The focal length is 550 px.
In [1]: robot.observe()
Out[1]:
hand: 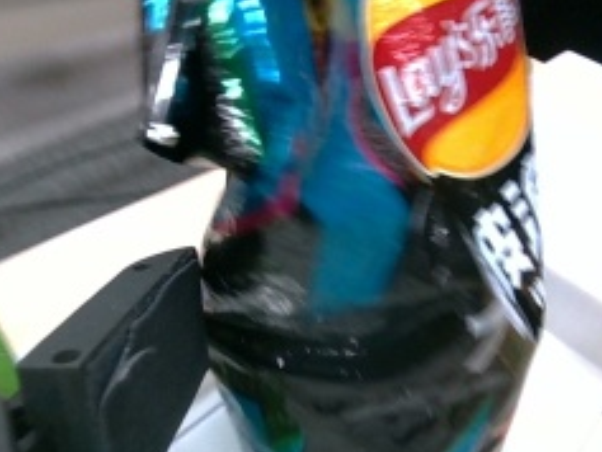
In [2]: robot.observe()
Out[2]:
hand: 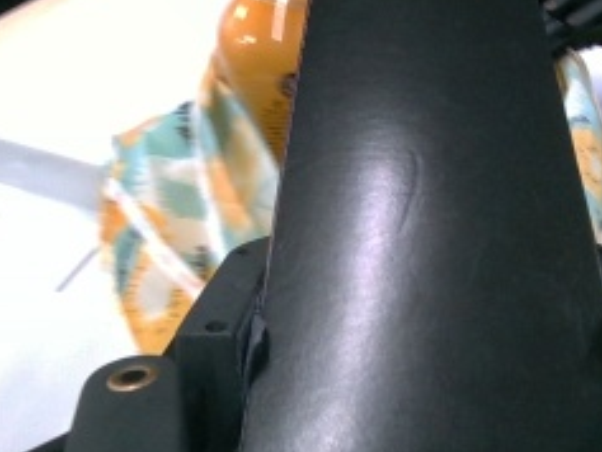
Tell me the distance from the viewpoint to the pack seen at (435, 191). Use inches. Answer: 3.5 inches.
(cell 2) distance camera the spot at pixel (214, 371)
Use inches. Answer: 3.0 inches.
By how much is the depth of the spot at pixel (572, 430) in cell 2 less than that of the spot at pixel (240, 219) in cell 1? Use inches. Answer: 0.9 inches.
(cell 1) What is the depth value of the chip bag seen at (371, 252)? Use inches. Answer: 3.2 inches.
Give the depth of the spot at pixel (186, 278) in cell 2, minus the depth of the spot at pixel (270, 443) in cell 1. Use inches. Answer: 3.7 inches.
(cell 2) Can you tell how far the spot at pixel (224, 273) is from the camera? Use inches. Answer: 3.7 inches.
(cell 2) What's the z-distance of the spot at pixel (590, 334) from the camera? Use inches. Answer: 2.9 inches.
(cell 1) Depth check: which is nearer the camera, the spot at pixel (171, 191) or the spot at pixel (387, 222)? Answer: The spot at pixel (387, 222).
